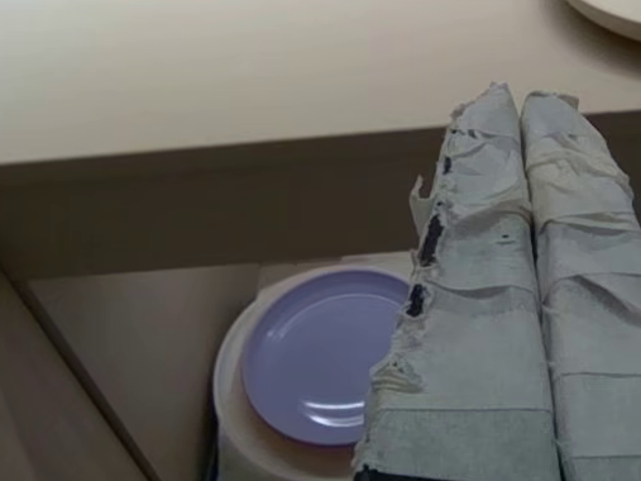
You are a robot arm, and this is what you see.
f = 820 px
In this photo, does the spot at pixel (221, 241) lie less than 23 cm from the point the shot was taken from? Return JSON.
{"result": false}

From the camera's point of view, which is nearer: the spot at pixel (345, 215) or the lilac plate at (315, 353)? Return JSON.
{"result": "spot at pixel (345, 215)"}

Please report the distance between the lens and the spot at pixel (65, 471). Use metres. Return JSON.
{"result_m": 0.583}

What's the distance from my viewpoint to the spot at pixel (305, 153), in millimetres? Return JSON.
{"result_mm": 428}

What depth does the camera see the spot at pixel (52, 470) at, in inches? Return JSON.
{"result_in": 22.4}

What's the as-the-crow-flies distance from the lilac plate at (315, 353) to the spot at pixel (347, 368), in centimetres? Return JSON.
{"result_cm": 3.9}

